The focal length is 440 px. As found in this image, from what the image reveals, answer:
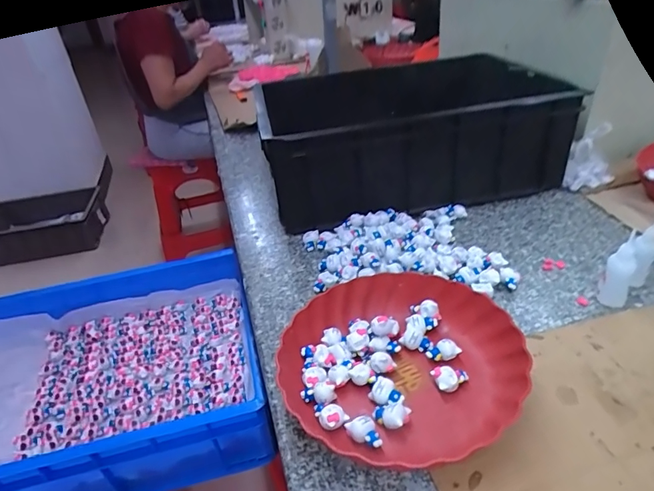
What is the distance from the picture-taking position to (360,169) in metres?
0.689

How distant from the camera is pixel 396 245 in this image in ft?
2.006

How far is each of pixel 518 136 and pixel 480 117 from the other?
3.33 inches

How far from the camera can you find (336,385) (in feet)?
1.487

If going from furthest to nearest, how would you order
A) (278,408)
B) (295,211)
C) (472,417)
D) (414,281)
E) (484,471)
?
(295,211)
(414,281)
(278,408)
(472,417)
(484,471)

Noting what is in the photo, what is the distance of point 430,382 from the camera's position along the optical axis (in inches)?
17.79

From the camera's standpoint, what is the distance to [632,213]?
2.262 feet

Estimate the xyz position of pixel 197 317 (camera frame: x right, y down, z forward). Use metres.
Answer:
(-0.261, 0.145, 0.883)

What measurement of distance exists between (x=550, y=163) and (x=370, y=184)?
30.9cm

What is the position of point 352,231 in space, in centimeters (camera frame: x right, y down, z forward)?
(3.8, -2.2, 67.0)

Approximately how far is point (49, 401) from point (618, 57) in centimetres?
109.4

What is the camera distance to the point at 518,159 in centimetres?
70.3

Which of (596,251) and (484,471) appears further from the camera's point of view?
(596,251)

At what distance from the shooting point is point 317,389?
442mm

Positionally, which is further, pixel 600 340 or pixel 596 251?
pixel 596 251

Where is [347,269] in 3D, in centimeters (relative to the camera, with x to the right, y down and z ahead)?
(2.8, 3.3, 61.1)

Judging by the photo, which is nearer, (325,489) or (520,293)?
(325,489)

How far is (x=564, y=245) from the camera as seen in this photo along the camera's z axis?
638 mm

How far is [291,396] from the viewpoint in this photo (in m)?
0.425

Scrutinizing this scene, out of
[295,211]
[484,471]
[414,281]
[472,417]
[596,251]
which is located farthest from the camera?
[295,211]

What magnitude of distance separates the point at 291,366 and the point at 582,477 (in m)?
0.276

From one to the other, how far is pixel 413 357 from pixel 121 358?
23.22 inches

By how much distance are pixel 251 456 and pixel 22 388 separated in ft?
1.495
